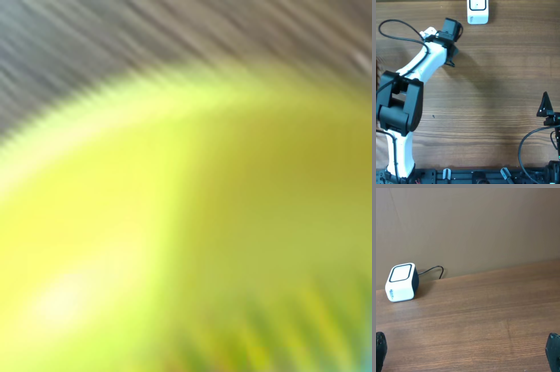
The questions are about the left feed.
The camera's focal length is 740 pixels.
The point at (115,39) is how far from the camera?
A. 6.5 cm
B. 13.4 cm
B. 13.4 cm

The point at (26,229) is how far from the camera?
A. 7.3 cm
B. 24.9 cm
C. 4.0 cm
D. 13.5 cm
D. 13.5 cm

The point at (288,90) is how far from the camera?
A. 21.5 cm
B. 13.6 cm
B. 13.6 cm

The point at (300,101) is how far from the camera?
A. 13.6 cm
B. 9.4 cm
A. 13.6 cm

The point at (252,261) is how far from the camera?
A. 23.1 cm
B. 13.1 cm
B. 13.1 cm

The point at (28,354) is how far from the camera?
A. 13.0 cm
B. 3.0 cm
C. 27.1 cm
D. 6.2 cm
A. 13.0 cm

